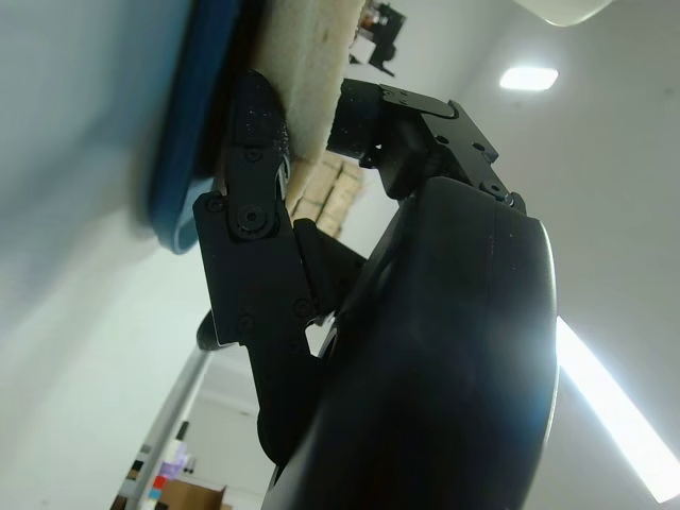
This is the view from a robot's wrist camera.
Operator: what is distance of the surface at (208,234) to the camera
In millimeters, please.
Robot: 77 millimeters.
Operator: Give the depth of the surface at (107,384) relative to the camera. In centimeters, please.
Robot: 18 centimeters.
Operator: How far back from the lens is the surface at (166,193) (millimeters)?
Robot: 115 millimeters.
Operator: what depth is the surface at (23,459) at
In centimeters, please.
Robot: 12 centimeters.
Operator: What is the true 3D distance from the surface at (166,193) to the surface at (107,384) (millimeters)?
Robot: 131 millimeters.
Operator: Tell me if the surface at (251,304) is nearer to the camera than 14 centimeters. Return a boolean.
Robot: True
